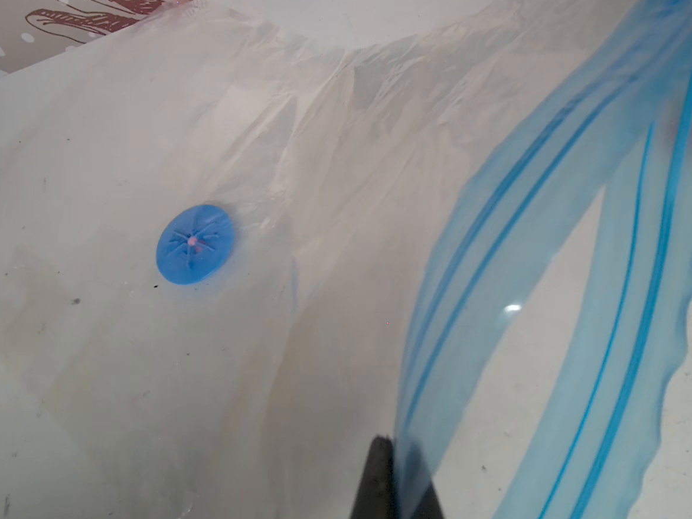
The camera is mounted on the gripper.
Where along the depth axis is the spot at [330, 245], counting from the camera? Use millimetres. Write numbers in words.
two hundred sixty-one millimetres
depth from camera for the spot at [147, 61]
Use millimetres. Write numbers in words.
three hundred seventy-four millimetres
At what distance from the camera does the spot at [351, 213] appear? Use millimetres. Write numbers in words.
two hundred sixty-six millimetres
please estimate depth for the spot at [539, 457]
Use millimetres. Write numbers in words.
one hundred ninety-one millimetres
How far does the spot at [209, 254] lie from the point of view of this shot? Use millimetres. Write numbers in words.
two hundred eighty-two millimetres
